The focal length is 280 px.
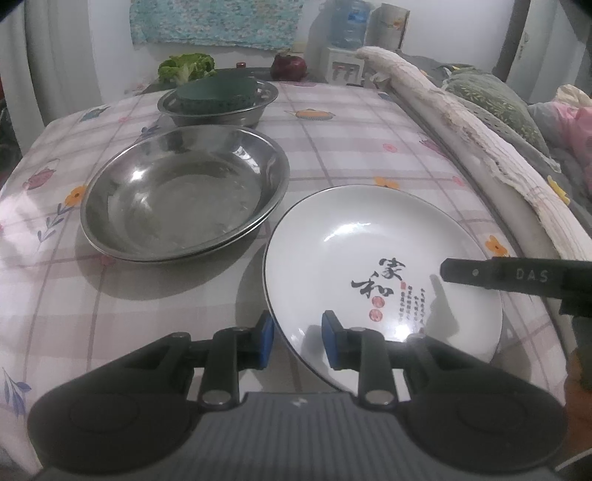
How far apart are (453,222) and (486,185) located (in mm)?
195

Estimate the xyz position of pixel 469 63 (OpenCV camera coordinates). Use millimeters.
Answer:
(1529, -1672, 1649)

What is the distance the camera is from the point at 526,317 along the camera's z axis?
0.652ft

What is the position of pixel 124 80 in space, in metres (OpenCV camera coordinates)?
(-1.252, -1.252, 1.416)

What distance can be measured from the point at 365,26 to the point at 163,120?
1827 mm

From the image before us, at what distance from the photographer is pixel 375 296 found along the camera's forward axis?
0.636ft

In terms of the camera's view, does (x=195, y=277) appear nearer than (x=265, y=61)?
Yes

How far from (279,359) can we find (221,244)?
8.4cm

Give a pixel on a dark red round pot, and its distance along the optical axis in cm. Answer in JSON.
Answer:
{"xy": [289, 67], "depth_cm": 58.5}

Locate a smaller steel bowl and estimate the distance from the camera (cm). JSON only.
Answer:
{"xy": [239, 117], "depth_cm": 30.3}

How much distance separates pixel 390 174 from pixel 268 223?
0.559ft

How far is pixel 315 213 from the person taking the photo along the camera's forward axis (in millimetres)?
214

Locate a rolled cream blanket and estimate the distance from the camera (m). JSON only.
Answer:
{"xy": [463, 122], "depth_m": 0.375}

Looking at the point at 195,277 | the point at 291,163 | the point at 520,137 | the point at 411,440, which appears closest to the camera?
the point at 411,440

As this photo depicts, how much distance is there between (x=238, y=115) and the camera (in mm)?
297

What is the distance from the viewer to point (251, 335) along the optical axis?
0.107m

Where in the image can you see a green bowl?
(217, 94)

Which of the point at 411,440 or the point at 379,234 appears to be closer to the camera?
the point at 411,440

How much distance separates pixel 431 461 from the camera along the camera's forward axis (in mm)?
36

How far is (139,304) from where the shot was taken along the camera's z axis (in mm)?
178

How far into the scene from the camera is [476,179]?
0.351 m
